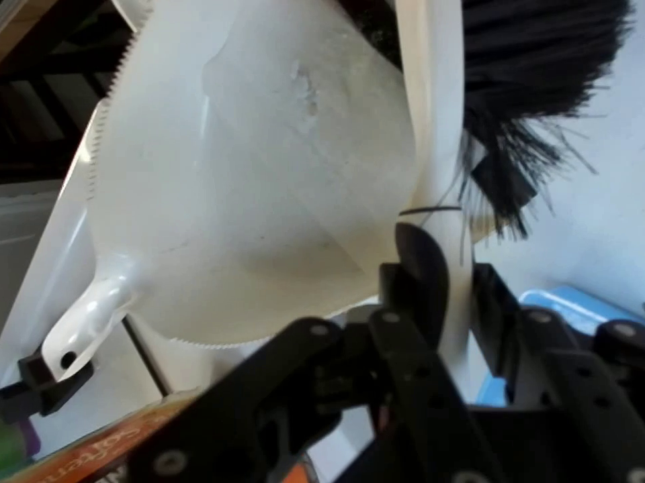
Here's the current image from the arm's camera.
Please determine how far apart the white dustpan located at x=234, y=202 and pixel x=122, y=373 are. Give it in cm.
24.4 cm.
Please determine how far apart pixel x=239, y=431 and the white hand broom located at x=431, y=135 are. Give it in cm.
9.9 cm.
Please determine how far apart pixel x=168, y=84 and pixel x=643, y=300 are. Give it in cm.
27.3 cm.
